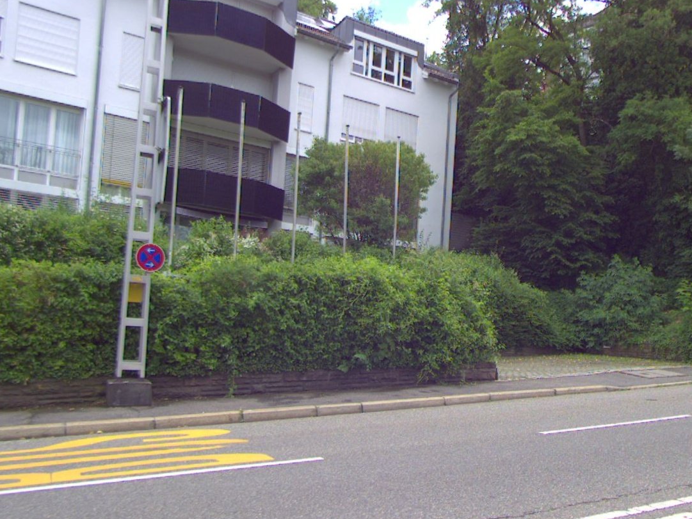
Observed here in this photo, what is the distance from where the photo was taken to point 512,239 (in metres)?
29.3

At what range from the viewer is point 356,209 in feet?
61.4

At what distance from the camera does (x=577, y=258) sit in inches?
920

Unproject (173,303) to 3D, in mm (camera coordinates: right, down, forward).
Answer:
(-2797, 695, 10462)

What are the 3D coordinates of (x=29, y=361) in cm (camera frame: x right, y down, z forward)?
(-472, 148, 965)

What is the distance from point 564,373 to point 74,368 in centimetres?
992

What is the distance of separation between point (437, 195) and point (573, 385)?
17.1 meters

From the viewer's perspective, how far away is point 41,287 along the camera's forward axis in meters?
9.73

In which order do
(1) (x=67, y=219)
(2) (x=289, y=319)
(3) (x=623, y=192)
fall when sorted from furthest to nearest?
1. (3) (x=623, y=192)
2. (1) (x=67, y=219)
3. (2) (x=289, y=319)

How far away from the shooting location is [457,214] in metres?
32.9

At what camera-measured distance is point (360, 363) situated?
11939mm

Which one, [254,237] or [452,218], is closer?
[254,237]

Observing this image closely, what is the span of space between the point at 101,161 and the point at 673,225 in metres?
20.7

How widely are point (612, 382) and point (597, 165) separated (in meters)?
13.6

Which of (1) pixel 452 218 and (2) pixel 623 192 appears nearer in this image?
(2) pixel 623 192

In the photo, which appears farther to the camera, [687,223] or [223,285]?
[687,223]

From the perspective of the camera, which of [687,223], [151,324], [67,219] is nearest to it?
[151,324]

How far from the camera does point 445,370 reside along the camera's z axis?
12.8 metres

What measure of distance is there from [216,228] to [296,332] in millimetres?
6270

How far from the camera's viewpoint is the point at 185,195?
21.9 m

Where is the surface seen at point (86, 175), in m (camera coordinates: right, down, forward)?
(-8.47, -2.61, 21.44)

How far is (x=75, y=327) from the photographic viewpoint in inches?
388

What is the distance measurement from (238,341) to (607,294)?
13.9 metres
